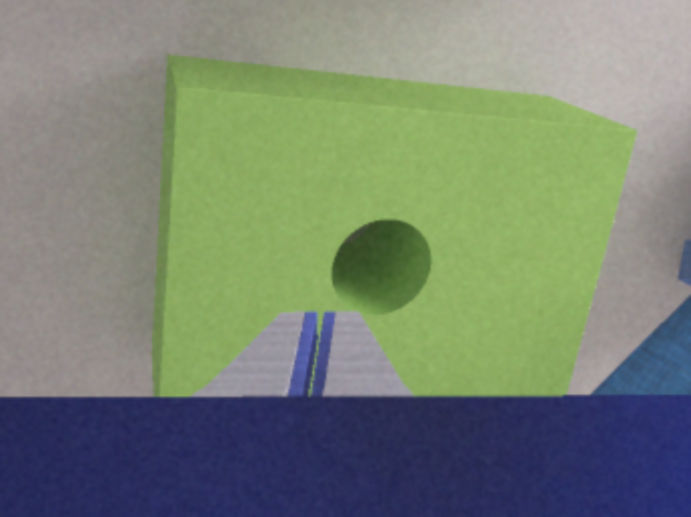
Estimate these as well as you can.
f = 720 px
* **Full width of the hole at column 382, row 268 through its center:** 4.1 centimetres
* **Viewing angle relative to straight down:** 28°
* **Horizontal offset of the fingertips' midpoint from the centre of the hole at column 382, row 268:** 8.1 centimetres
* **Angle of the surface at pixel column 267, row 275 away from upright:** 90°
